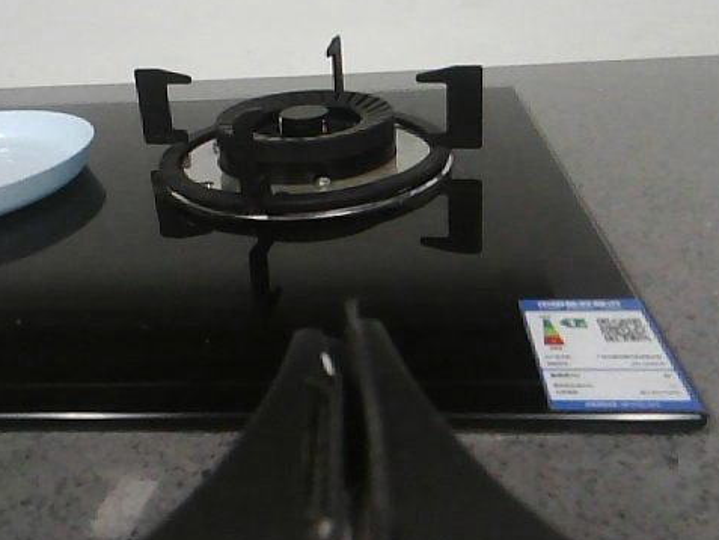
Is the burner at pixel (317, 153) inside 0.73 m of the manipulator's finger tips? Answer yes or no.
yes
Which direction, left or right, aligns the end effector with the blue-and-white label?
right
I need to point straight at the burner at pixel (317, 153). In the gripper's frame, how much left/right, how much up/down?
0.010 m left, 0.057 m down
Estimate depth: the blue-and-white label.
0.256 m
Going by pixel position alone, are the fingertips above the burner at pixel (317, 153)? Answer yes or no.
no
